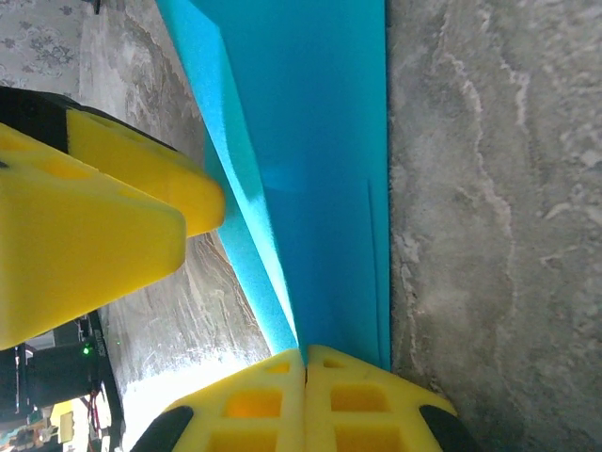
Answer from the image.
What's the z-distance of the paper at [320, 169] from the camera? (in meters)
0.084
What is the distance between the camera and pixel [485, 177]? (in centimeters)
6.4
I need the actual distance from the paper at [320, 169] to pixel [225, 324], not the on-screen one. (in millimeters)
95
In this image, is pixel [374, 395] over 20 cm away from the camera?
no
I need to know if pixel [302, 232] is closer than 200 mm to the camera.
yes
